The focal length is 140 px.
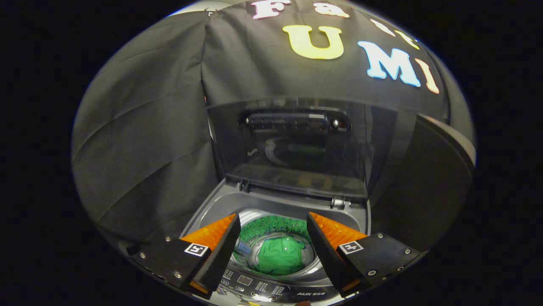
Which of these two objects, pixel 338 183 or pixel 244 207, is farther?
pixel 244 207

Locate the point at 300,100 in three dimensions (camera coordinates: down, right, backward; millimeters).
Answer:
(-110, 42, -211)

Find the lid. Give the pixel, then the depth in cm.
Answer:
[292, 148], 26.6 cm

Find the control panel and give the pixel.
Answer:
(262, 287)

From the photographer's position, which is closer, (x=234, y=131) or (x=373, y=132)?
(x=373, y=132)

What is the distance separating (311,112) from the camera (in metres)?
0.211

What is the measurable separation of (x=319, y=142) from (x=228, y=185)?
273mm

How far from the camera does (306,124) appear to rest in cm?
21.7

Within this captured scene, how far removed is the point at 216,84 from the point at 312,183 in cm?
71.1

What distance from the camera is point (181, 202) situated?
62.0cm

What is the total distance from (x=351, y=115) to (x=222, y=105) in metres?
0.241

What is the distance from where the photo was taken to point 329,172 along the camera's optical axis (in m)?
0.279

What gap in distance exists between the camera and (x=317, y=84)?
0.579 m

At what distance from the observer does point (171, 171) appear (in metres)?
0.557

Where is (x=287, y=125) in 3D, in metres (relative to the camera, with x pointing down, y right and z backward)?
(-0.065, 0.020, -0.228)

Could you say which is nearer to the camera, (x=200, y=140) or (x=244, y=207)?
(x=244, y=207)

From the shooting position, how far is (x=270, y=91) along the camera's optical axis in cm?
63.0

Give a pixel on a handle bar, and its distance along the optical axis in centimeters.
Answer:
[292, 121], 22.1 centimeters

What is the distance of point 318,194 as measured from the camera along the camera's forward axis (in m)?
0.297

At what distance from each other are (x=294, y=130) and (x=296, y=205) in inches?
7.32
